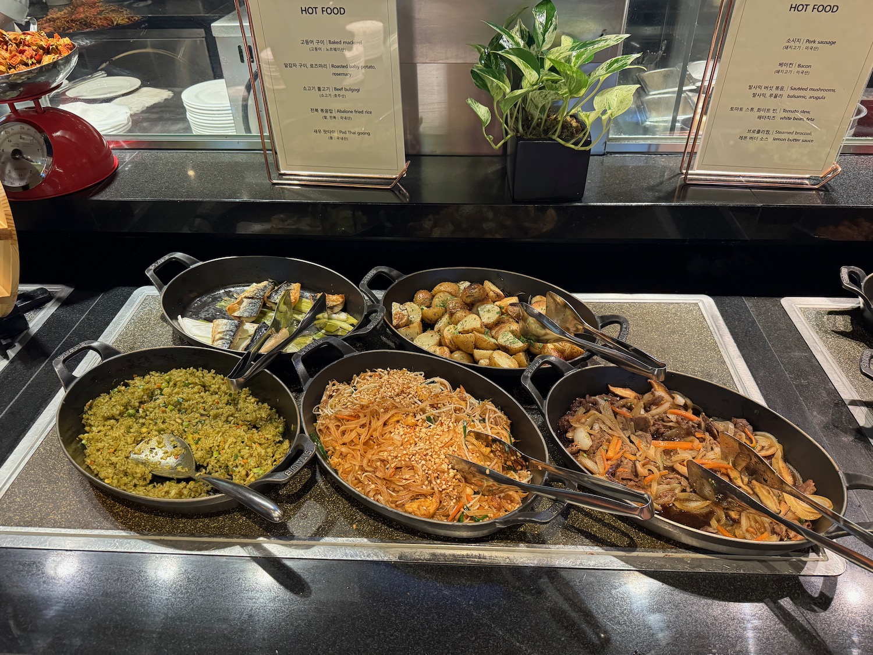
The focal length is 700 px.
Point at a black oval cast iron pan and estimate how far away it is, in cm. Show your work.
Location: (478, 274)
Edges: (361, 284), (628, 324)
Size in pixels = √((628 - 361)² + (324 - 284)²) = 270 px
Physical size ≈ 44.3 cm
Depth = focal length × physical size / size in pixels = 700 × 44.3 / 270 = 114.9 cm
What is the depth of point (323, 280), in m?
1.176
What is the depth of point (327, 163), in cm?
117.0
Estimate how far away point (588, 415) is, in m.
0.934
